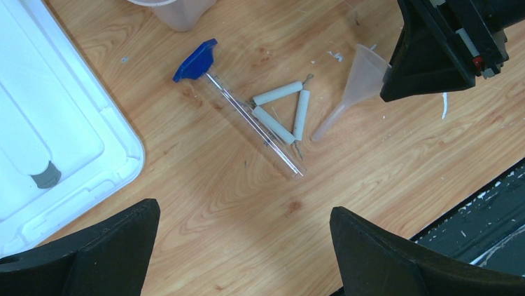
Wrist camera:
> Is the triangle near x=286, y=112 left or right of the robot hand?
a: left
b: right
b
> how far left-right is the blue cap near x=197, y=62 relative to the hand
a: right 4.7 centimetres
b: left 4.7 centimetres
b
> Is the white lid near x=12, y=140 leftwards compared to the claw?
a: Yes
b: No
a
> Tell me the distance from the camera to the white lid near x=12, y=140.
a: 65.1 centimetres
b: 7.9 centimetres
c: 15.9 centimetres
d: 32.2 centimetres
d
